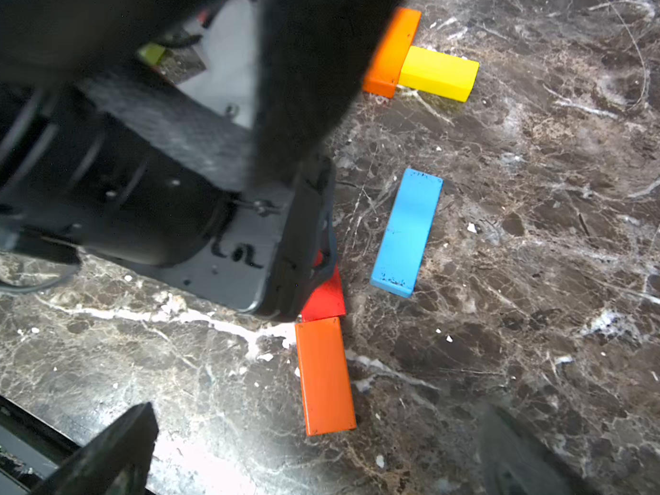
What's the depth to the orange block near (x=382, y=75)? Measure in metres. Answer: 0.276 metres.
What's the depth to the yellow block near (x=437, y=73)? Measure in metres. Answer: 0.272 metres.
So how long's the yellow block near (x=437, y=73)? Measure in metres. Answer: 0.060 metres.
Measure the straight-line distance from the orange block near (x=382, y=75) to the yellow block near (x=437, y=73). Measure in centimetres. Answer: 4.6 centimetres.
